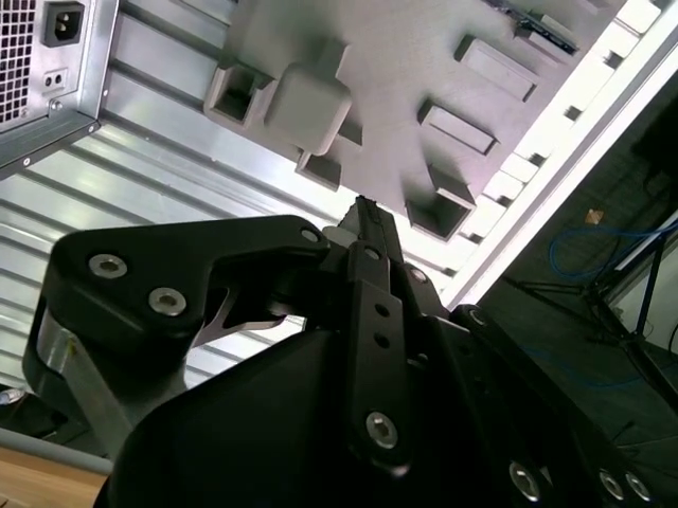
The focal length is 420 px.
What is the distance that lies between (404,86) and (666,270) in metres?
1.256

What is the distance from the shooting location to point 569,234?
4.135ft

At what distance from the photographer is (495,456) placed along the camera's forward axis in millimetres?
68

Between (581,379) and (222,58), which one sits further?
(581,379)

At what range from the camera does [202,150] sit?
0.328 m

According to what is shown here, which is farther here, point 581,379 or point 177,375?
point 581,379

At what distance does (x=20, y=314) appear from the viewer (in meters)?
0.430

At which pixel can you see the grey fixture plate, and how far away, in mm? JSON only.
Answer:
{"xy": [392, 64], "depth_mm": 283}

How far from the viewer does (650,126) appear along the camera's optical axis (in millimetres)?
1082

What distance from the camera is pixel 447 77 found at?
286 millimetres

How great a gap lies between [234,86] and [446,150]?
15.9 cm

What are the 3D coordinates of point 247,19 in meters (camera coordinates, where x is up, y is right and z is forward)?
(0.152, -0.059, 0.273)

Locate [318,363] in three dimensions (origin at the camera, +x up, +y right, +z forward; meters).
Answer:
(-0.022, -0.004, 0.082)

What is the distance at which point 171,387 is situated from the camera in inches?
2.95

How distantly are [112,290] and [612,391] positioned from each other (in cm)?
197.1

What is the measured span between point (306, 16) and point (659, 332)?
152.2 cm

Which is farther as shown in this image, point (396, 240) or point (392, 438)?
point (396, 240)

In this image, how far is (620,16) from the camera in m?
0.269
